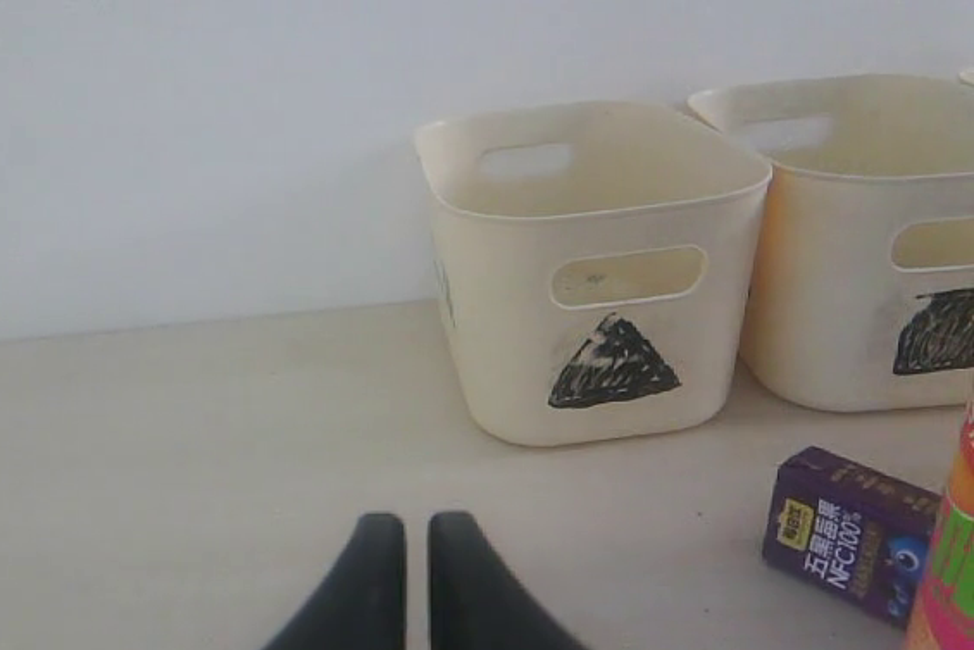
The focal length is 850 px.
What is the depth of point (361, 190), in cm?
64.4
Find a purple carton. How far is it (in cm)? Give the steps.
Pixel: (850, 537)
Endpoints: (825, 589), (872, 469)
Size in the image = √((872 - 825)² + (589 - 469)²) = 129 px
Physical size ≈ 5.6 cm
Depth = focal length · physical size / size in the image = 850 · 5.6 / 129 = 36.9 cm
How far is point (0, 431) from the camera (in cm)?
54.8
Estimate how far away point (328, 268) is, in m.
0.677
